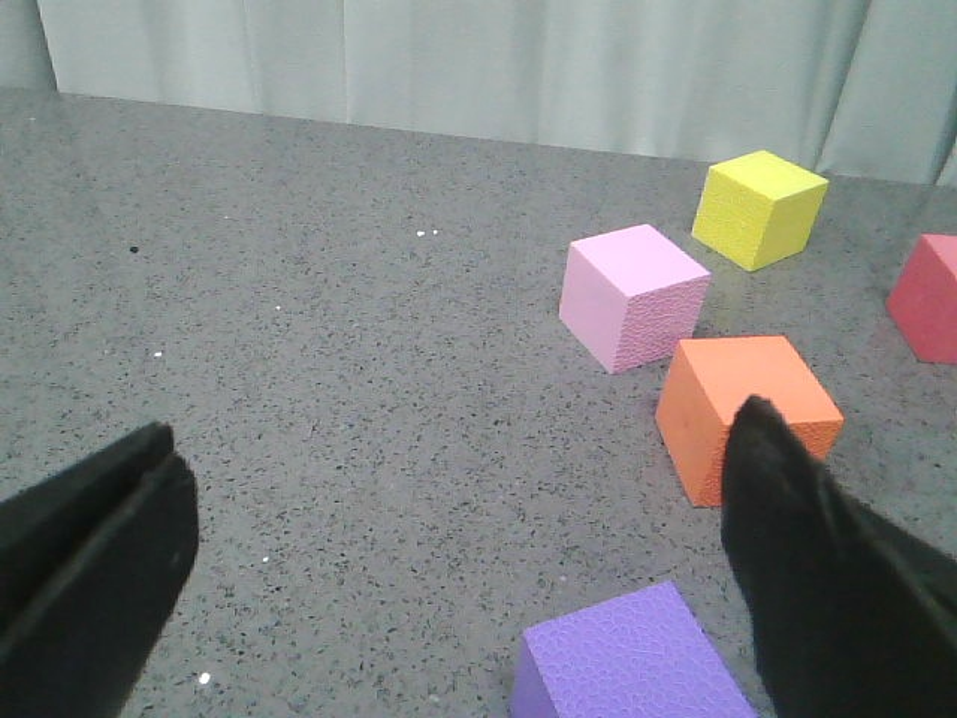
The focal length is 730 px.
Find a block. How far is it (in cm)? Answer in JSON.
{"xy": [763, 201], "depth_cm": 51.5}
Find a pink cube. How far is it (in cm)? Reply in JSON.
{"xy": [921, 302], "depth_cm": 47.6}
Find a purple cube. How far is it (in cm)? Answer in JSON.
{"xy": [625, 657], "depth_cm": 24.6}
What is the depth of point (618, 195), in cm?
63.3
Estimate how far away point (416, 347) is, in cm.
45.8
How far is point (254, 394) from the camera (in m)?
0.417
